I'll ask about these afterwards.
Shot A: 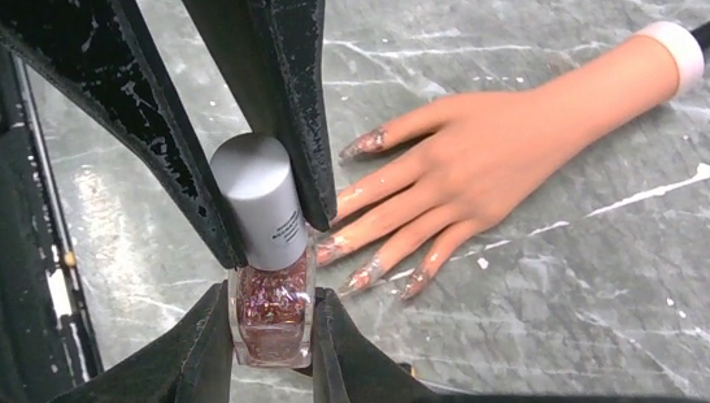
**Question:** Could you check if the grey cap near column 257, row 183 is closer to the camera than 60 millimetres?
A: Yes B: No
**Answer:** B

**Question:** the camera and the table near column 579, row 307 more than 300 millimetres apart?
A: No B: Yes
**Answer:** B

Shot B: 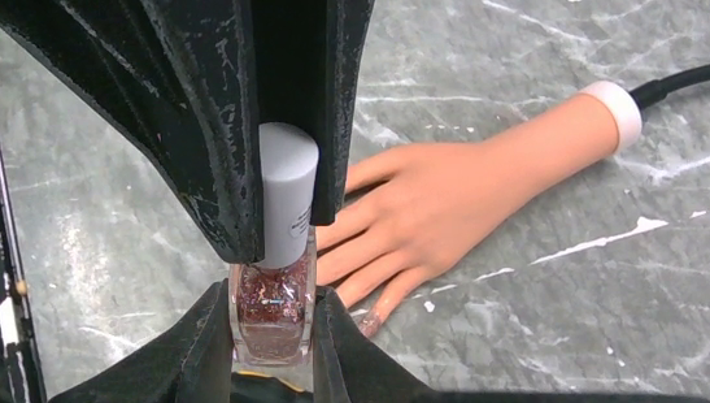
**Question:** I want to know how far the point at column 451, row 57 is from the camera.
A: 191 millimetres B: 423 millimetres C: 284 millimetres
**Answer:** B

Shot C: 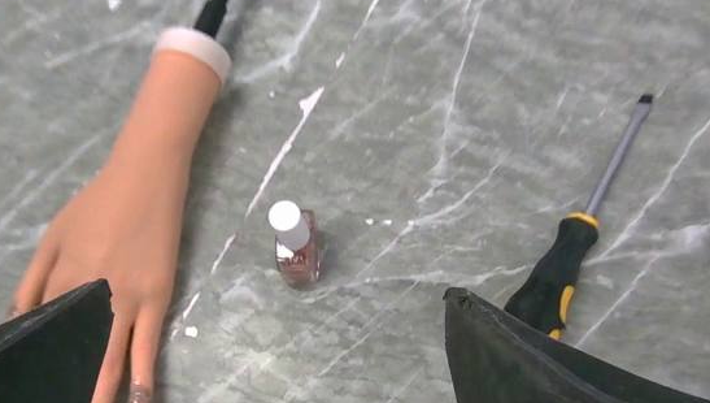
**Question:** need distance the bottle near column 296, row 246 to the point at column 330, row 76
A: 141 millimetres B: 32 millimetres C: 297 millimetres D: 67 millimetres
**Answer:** A

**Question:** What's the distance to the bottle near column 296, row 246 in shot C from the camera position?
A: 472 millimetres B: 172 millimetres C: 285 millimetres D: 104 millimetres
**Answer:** C

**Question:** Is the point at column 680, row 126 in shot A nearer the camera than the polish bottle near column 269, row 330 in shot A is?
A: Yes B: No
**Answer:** B

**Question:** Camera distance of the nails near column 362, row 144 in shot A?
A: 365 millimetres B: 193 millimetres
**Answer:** A

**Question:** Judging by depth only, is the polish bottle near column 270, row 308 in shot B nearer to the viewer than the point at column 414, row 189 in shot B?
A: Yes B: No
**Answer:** A

